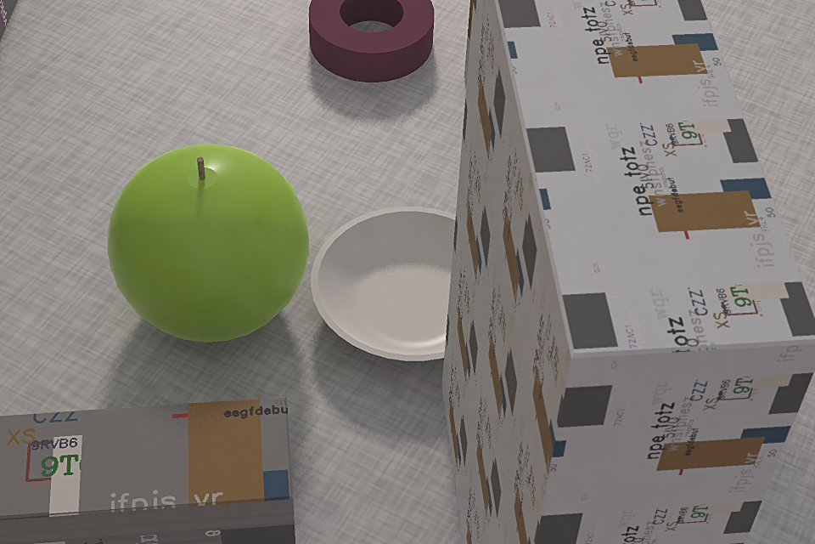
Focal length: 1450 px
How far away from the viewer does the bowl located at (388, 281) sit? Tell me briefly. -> Approximately 0.631 m.
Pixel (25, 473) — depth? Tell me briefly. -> It's 0.524 m away.
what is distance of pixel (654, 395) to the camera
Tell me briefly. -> Its depth is about 0.339 m.
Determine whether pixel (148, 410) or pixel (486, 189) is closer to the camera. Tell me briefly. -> The closer one is pixel (486, 189).
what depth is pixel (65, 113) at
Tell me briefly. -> Around 0.699 m.
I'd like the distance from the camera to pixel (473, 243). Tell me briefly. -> It's roughly 0.478 m from the lens.
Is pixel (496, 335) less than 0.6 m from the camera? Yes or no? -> Yes.
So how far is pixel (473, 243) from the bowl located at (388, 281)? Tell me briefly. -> Around 0.156 m, point to point.
